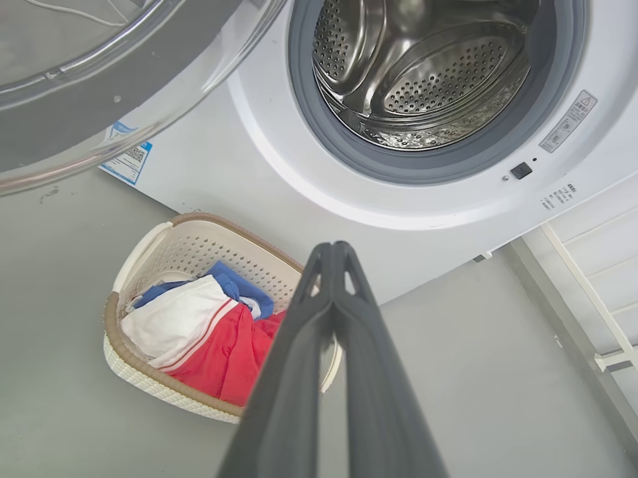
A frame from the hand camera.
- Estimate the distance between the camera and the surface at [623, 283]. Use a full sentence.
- From where the picture was taken, the surface at [623, 283] is about 1.32 m away.
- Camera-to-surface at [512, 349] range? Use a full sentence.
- Seen from the camera, the surface at [512, 349] lies at a depth of 1.15 m.
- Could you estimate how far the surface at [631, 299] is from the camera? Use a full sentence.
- In this image, the depth of the surface at [631, 299] is roughly 1.30 m.
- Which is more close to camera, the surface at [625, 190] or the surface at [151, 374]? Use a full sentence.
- Checking the surface at [625, 190] against the surface at [151, 374], the one with less depth is the surface at [151, 374].
